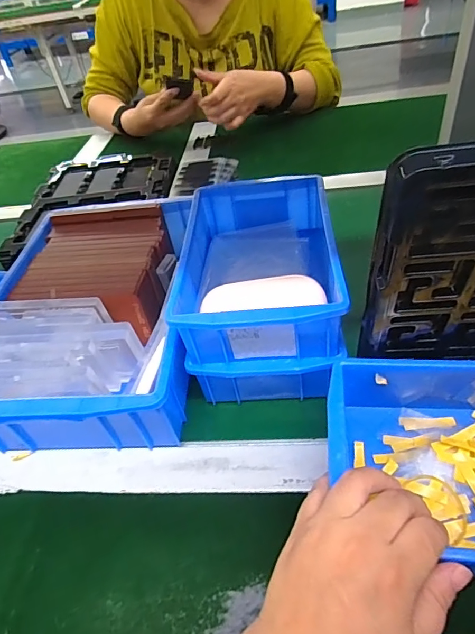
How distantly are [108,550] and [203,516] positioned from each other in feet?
0.237

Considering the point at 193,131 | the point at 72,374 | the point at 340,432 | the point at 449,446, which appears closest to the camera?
the point at 340,432

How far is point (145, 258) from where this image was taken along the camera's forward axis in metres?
0.435

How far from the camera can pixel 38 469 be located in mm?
369

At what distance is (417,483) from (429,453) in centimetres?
2.8

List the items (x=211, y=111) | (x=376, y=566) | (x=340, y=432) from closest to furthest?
1. (x=376, y=566)
2. (x=340, y=432)
3. (x=211, y=111)

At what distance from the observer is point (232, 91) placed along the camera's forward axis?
2.246 ft

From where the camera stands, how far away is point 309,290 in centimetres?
34.1

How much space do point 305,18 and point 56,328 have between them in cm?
75.9

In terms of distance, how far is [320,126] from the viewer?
2.336ft

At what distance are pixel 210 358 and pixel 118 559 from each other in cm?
15.7

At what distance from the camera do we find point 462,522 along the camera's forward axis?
11.24 inches

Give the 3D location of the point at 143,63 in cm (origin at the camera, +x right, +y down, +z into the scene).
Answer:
(-19.5, -53.0, 85.3)

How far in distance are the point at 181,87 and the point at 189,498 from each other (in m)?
0.638

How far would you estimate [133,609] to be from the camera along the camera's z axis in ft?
0.948

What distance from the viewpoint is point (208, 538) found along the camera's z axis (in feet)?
1.026

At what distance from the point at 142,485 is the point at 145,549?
47 mm

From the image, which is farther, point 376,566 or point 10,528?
point 10,528

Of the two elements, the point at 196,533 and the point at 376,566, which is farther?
the point at 196,533

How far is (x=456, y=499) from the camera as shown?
11.57 inches

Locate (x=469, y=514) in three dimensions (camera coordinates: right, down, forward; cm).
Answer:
(15.7, 13.2, 28.8)

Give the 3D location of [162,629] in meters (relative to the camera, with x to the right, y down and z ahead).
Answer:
(-0.048, 0.200, 0.280)
